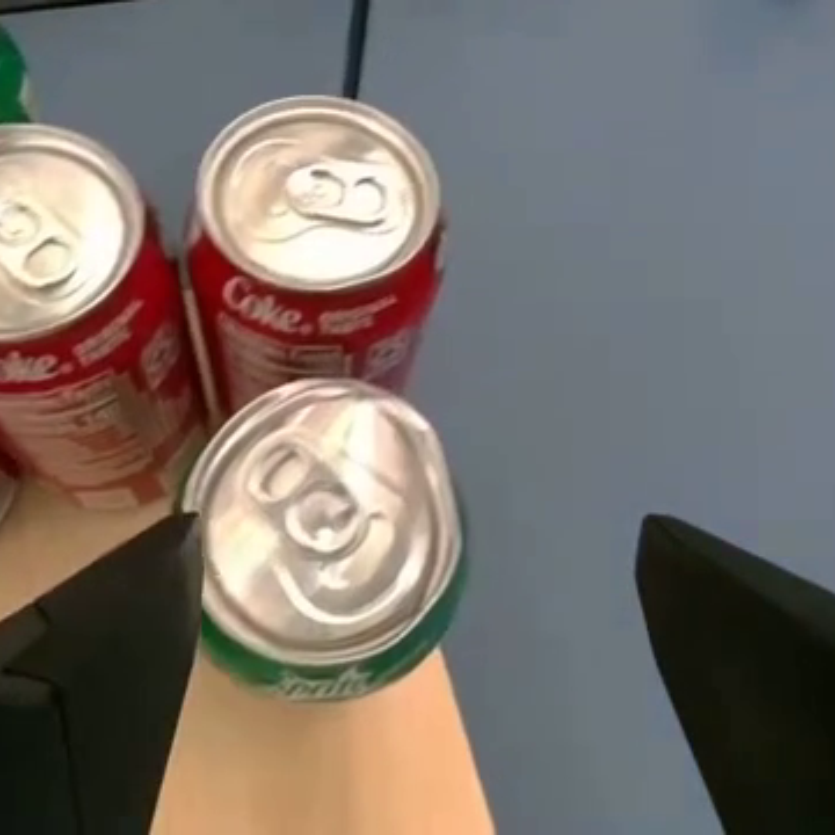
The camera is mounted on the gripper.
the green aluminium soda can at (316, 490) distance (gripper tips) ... 1.5 in
